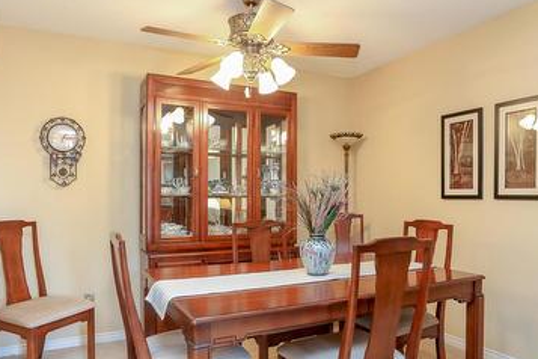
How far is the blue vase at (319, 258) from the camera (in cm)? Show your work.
Opposite edges: (317, 235), (317, 276)
True span: about 22.5 cm
Apparent span = 276 - 235 = 41 px
Focal length: about 420 px
Depth = focal length * true span / apparent span = 420 * 22.5 / 41 = 230.5 cm
